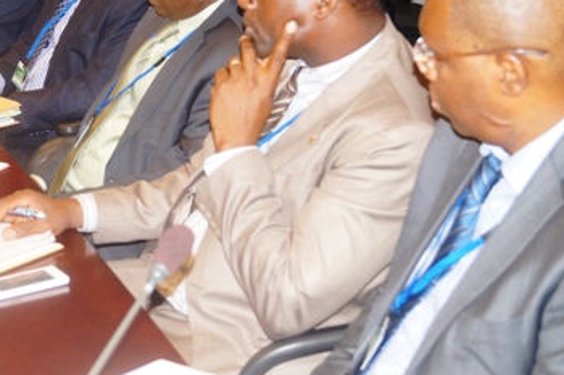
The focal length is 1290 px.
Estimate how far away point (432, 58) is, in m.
1.435
